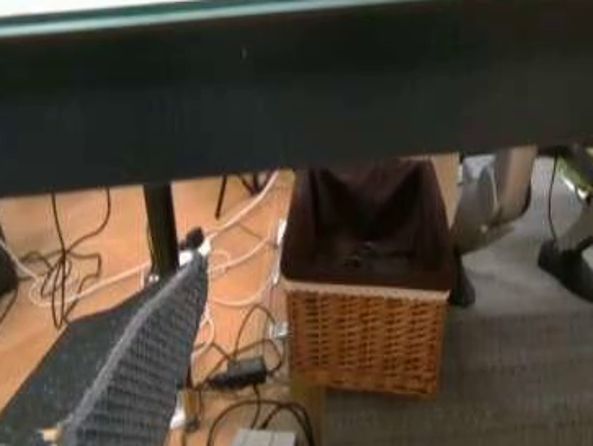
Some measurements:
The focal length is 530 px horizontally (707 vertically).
How far into the scene is point [515, 26], counting from the camera, in millimeters? Just the number. 156
Next: point [156, 322] or point [450, 311], which is closer to the camera? point [156, 322]
Are the camera and point [549, 188] less than 2200 mm apart? yes
which one closer to camera, point [48, 213] or point [533, 366]? point [533, 366]
